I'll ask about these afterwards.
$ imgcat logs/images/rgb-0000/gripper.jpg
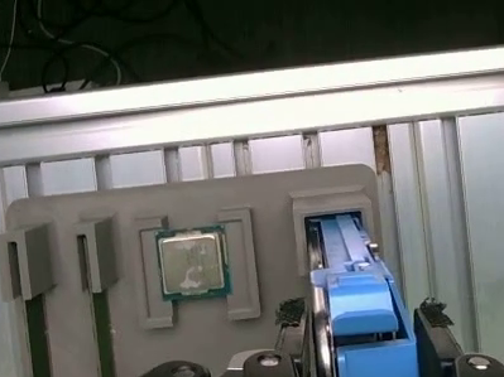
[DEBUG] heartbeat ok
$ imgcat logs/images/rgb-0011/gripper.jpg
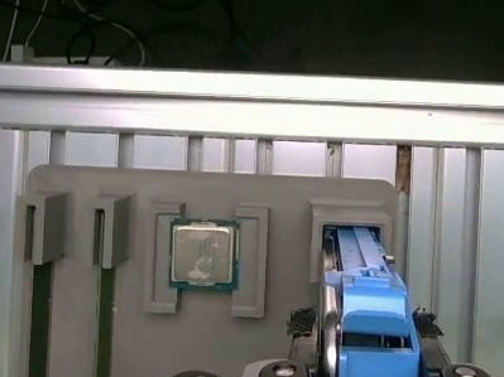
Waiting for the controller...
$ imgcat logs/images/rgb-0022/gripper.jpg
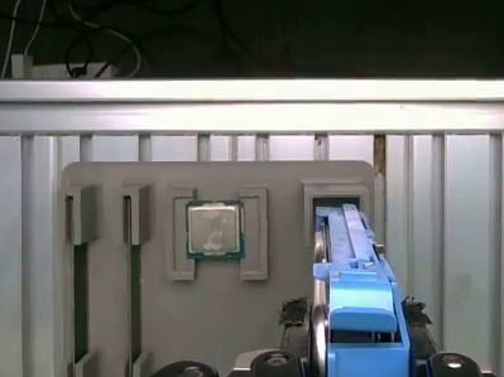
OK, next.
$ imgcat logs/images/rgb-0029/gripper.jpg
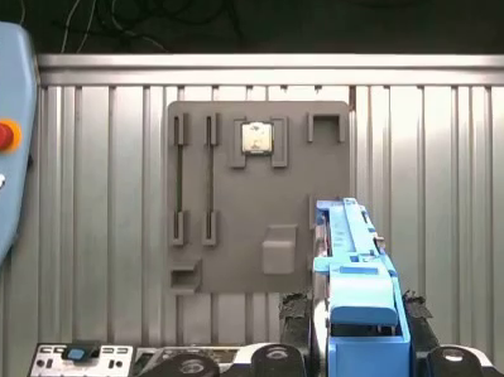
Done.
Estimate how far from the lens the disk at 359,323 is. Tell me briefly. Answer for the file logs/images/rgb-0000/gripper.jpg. Estimated at 12.8 centimetres.
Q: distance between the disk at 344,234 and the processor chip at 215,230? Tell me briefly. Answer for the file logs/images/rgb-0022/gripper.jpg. 13.9 centimetres or so.
